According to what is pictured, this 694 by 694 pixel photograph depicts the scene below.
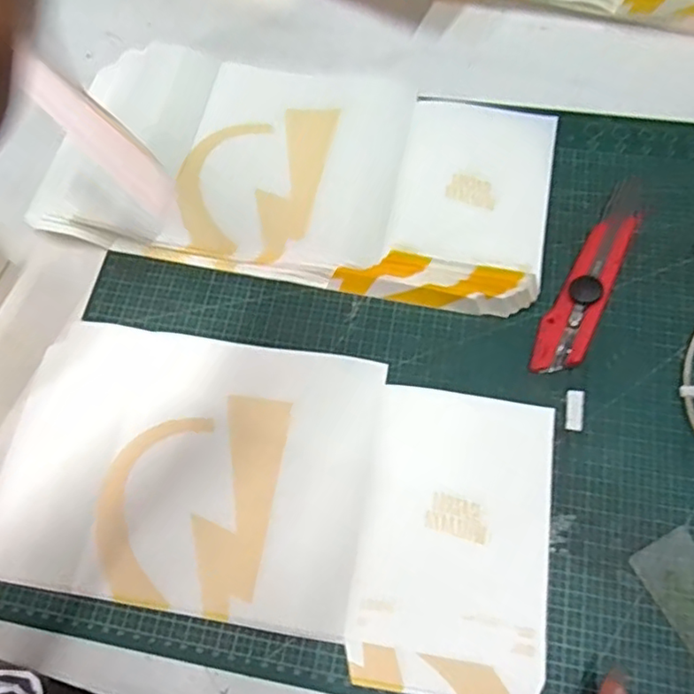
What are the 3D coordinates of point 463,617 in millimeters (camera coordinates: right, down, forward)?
(68, 159, 360)

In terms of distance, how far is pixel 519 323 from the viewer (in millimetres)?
435

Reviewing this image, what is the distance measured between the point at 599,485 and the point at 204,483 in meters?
0.254

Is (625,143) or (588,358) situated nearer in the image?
(588,358)

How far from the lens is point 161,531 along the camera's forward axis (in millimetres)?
391

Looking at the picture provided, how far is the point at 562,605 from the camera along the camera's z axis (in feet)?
1.188

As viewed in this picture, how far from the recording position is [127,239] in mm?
477

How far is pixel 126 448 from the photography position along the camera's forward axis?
1.350ft

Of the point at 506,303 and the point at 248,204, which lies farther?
the point at 248,204

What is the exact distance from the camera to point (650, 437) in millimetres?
399

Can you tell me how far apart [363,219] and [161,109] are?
0.196m

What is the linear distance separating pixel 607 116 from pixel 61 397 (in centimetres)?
48.2

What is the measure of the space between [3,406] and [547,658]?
396mm

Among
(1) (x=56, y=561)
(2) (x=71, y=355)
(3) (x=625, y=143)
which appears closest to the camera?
(1) (x=56, y=561)

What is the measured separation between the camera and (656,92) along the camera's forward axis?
0.529 metres

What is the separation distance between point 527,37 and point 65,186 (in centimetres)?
41.8

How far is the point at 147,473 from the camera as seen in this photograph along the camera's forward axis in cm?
40.5

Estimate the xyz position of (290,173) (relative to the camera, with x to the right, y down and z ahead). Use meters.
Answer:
(-0.044, -0.137, 0.482)

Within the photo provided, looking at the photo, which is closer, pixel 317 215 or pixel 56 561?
pixel 56 561

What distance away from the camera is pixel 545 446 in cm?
39.9

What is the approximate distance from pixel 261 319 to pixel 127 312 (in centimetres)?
10.1

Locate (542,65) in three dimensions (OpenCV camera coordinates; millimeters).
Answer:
(172, -248, 542)

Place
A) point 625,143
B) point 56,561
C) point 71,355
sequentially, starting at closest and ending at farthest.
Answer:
point 56,561 < point 71,355 < point 625,143
